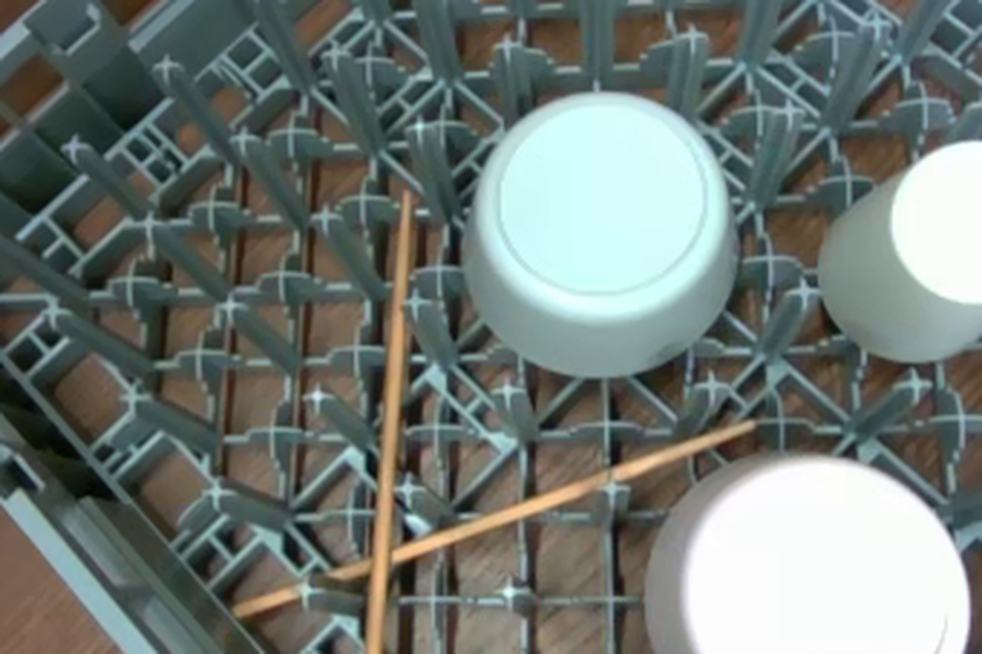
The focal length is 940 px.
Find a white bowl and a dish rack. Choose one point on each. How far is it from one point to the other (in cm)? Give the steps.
White bowl: at (600, 254), depth ≈ 35.6 cm
Dish rack: at (93, 249), depth ≈ 46.8 cm
Gap across the image ≈ 24.3 cm
Depth gap = 46.8 - 35.6 = 11.2 cm
Distance = sqrt(gap across the image^2 + depth gap^2) = sqrt(24.3^2 + 11.2^2) = 26.8 cm
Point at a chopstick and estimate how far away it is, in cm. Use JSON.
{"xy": [646, 465], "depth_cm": 38.1}
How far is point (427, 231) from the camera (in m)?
0.460
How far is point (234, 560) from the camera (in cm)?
42.5
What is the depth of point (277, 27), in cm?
43.2
